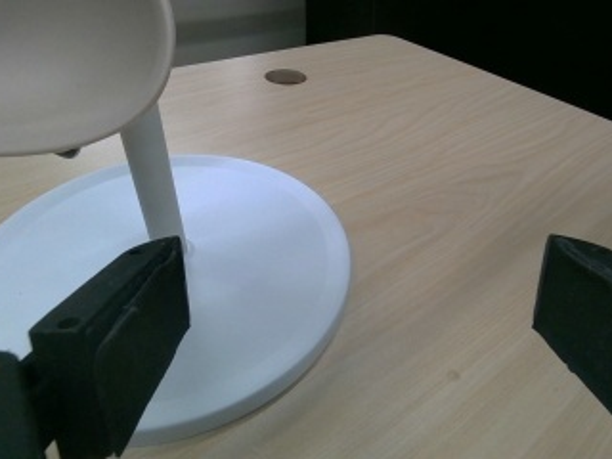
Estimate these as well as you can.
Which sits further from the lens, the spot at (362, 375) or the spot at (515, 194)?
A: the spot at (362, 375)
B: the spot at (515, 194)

B

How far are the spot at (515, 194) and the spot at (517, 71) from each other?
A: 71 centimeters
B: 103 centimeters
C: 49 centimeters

B

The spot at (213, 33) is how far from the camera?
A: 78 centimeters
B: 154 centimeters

B

